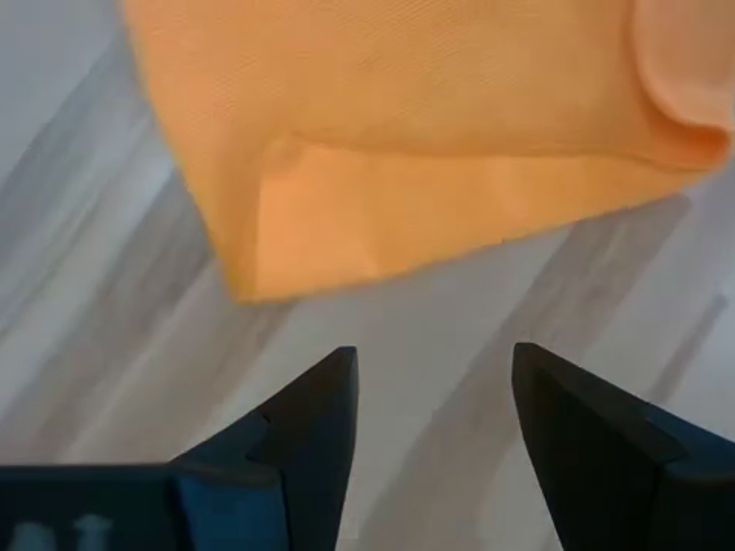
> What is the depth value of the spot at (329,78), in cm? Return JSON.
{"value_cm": 22.8}
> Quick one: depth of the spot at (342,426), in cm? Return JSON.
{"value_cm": 8.6}
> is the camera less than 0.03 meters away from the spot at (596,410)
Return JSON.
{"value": false}
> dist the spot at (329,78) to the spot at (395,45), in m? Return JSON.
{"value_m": 0.035}
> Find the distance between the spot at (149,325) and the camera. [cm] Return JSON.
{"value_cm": 22.6}
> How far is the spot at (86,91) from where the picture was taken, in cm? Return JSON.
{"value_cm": 21.7}
